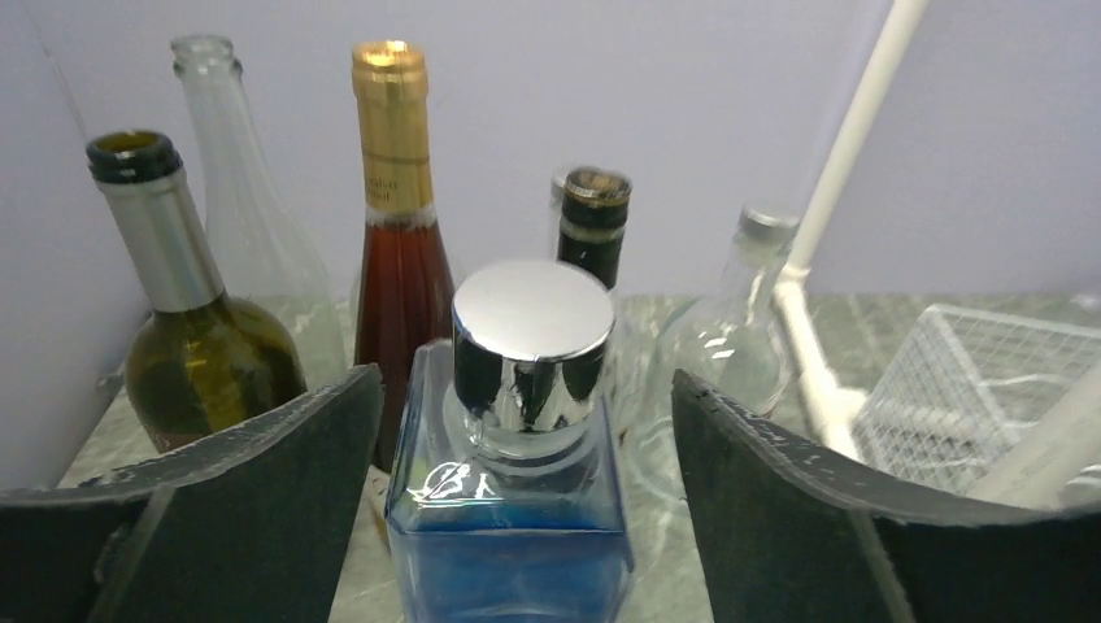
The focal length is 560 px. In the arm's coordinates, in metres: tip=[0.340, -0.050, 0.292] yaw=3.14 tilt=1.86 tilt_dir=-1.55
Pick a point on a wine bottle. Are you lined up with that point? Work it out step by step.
Wine bottle: at (407, 286)
Going straight down, the gripper lands at: (526, 380)
Gap right in the image ≈ -0.057 m
Gap up in the image ≈ 0.112 m
Image right, in the arm's axes = (cos(yaw), sin(yaw)) = (cos(3.14), sin(3.14)) = (-1.000, 0.002)
Image up, in the arm's axes = (-sin(yaw), cos(yaw)) = (-0.002, -1.000)
Move = gap right * image right + gap up * image up = -0.057 * (-1.000, 0.002) + 0.112 * (-0.002, -1.000) = (0.057, -0.112) m
New position = tip + move = (0.340, -0.050) + (0.057, -0.112) = (0.397, -0.162) m
Length of the move = sqrt(0.057^2 + (-0.112)^2) = 0.126 m
Lined up (within 0.02 m)? 0.126 >= 0.02, so no
